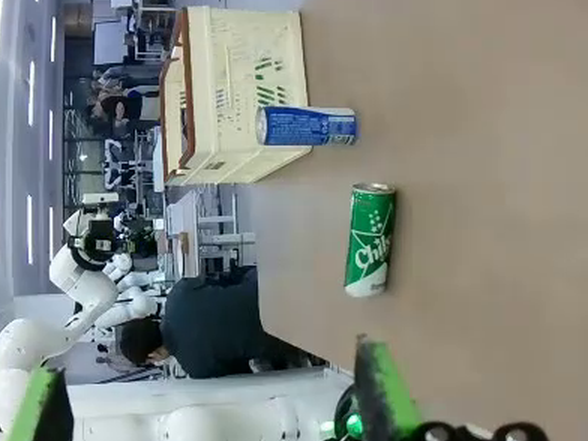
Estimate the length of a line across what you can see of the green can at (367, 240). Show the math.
Physical size: about 5.3 cm
Edges: (348, 239), (392, 242)
Size in pixels = sqrt((392 - 348)^2 + (242 - 239)^2) = 44 px
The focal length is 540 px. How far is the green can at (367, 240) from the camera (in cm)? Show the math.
Distance = focal length * physical size / size in pixels = 540 * 5.3 / 44 = 65.0 cm
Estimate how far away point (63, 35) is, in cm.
511.0
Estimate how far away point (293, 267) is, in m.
1.004
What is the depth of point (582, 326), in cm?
34.1
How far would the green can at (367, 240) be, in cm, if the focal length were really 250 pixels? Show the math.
Distance = focal length * physical size / size in pixels = 250 * 5.3 / 44 = 30.1 cm
